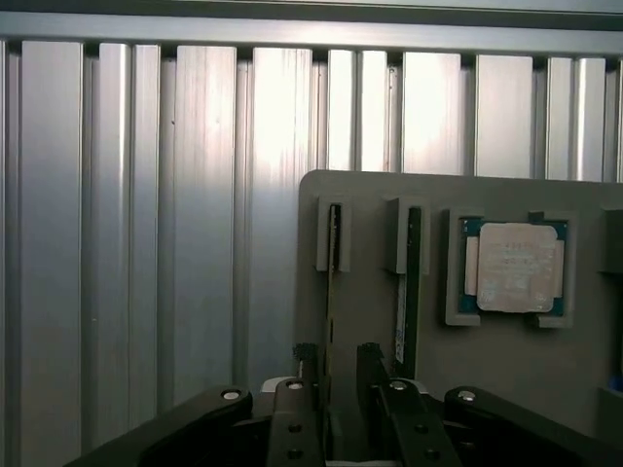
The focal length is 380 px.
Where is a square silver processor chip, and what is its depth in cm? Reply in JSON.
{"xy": [516, 252], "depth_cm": 18.4}
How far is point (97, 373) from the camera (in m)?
0.20
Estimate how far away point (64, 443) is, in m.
0.20
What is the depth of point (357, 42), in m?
0.20
